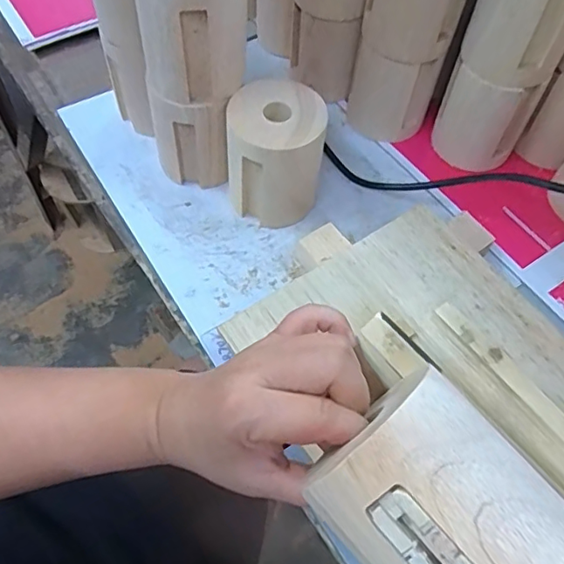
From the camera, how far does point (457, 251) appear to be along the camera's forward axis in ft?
1.489

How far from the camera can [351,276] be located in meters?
0.434

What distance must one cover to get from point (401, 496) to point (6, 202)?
54.93 inches

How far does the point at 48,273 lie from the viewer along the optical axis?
49.79 inches

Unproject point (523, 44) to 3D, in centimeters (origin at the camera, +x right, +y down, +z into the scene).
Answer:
(18.9, -18.6, 42.4)

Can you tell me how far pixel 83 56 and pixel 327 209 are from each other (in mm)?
350

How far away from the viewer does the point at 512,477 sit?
0.694ft

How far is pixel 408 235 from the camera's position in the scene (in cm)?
46.1

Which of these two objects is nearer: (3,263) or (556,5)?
(556,5)

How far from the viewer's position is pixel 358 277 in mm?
436

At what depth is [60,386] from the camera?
289 mm

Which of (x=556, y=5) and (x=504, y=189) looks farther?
(x=504, y=189)

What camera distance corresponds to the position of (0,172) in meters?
1.406

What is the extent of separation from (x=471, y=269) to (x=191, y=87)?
265 millimetres

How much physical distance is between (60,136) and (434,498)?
0.542 metres

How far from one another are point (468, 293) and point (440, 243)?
0.051m

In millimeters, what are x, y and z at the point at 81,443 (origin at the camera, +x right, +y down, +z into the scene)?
(-101, 81, 280)

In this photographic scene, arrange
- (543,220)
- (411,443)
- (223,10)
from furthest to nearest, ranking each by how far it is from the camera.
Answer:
(543,220)
(223,10)
(411,443)

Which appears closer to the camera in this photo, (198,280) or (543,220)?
(198,280)

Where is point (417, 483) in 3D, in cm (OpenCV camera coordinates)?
(5.0, 7.3, 20.4)

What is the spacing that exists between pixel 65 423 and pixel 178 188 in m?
0.281

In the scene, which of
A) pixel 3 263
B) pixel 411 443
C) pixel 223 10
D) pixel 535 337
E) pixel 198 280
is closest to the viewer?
pixel 411 443

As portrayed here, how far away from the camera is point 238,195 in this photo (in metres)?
0.491
